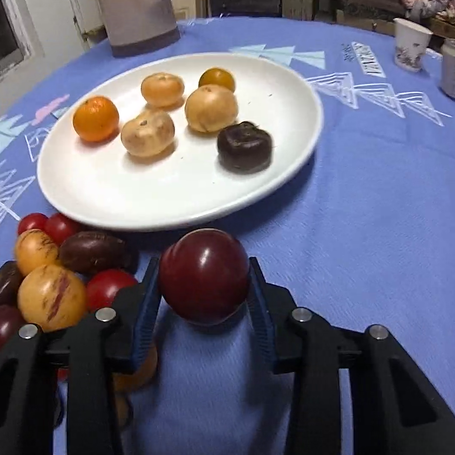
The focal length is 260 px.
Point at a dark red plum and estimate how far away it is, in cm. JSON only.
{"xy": [203, 275], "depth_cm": 9.5}
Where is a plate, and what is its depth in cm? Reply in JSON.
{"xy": [292, 158], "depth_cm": 16.3}
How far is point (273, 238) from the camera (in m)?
0.16
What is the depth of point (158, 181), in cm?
20.1
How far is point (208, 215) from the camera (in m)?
0.14
